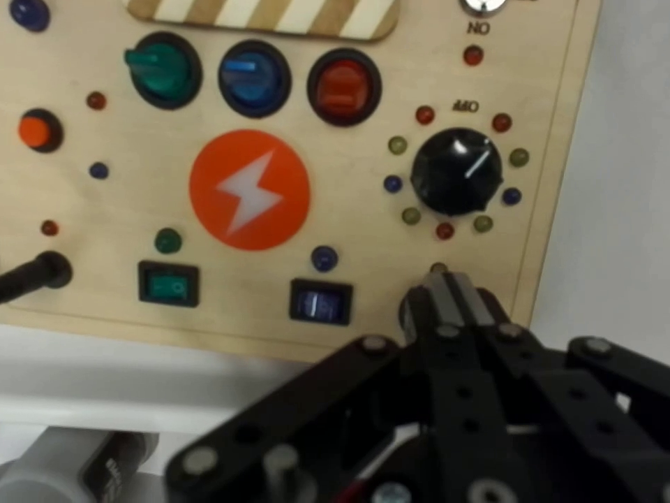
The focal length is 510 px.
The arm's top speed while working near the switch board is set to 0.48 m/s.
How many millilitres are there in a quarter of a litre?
There are 250 millilitres in a quarter of a litre.

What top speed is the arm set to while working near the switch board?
The arm's top speed is set to 0.48 m/s.

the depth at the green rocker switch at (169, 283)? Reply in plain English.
The range from the camera to the green rocker switch at (169, 283) is 17.9 cm.

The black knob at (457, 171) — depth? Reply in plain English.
The black knob at (457, 171) sits 15.1 cm from the camera.

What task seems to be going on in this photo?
The gripper seems to be reaching toward a wooden board of switches and lights to operate one of its controls.

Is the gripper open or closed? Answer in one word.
Closed

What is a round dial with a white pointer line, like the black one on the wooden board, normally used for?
It is normally turned to choose a setting or adjust a level.

